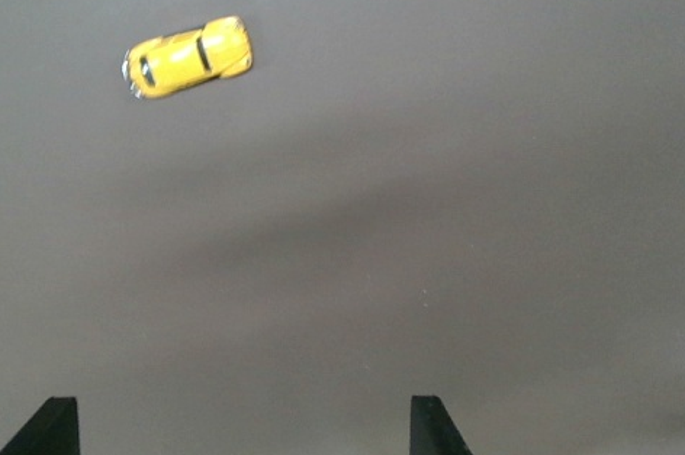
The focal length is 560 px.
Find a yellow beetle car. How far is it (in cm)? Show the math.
Location: (169, 64)
Edges: (125, 78), (249, 40)
Size in pixels = sqrt((249 - 125)^2 + (78 - 40)^2) = 130 px
Real size: about 11.2 cm
Depth = focal length * real size / size in pixels = 560 * 11.2 / 130 = 48.2 cm
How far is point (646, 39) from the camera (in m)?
0.502
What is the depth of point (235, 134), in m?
0.516
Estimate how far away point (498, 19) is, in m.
0.493
